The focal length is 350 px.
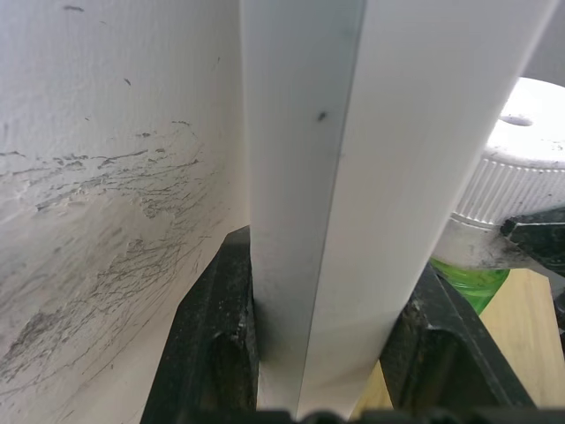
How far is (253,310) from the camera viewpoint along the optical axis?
0.220 feet

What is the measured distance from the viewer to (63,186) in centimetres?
7.8

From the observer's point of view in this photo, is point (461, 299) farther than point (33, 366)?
No

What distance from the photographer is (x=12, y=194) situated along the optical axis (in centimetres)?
7.0

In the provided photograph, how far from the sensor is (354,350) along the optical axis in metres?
0.068

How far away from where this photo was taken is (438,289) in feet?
0.215

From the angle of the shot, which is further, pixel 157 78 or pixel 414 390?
pixel 157 78

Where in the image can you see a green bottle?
[468, 277]

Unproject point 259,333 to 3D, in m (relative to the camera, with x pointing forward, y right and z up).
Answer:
(0.070, -0.005, -0.025)

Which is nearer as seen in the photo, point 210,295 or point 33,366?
point 210,295

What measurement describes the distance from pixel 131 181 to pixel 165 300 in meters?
0.065

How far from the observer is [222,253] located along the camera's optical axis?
0.252 feet

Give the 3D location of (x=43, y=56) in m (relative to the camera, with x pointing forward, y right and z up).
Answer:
(0.063, -0.044, 0.028)

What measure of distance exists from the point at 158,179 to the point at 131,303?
47mm

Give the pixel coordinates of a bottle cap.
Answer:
[520, 167]

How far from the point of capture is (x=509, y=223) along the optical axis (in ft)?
0.313

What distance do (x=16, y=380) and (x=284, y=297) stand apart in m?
0.082

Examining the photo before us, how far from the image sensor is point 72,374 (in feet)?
0.358

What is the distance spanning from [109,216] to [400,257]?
7.8 cm
